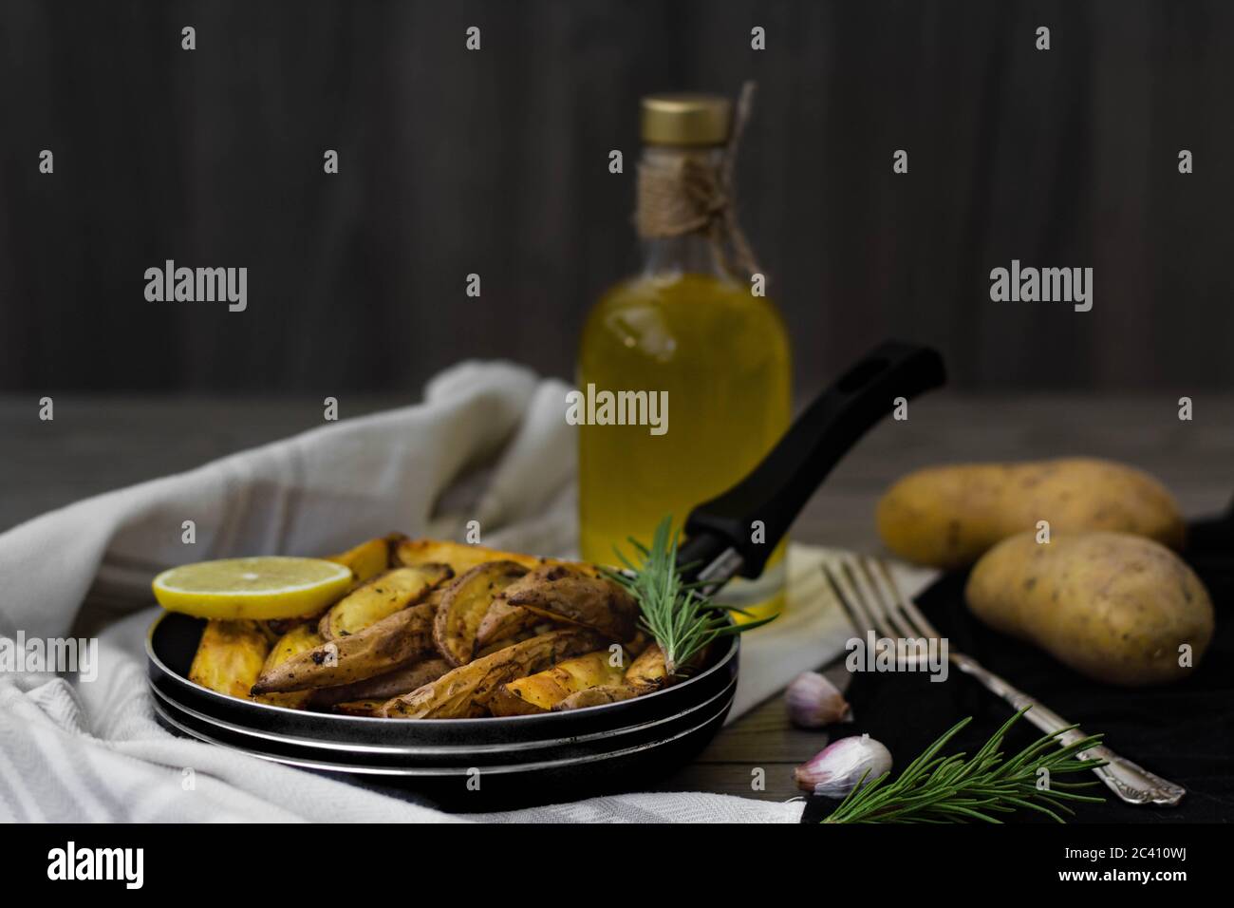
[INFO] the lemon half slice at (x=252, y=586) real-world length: 60 millimeters
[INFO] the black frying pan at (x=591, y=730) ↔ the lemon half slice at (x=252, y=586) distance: 127 millimeters
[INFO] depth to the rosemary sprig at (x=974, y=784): 630 millimeters
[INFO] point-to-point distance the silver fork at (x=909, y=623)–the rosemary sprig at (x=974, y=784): 175 millimeters
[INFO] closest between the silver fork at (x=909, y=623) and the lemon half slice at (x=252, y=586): The lemon half slice
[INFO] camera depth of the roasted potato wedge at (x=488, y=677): 626 millimeters
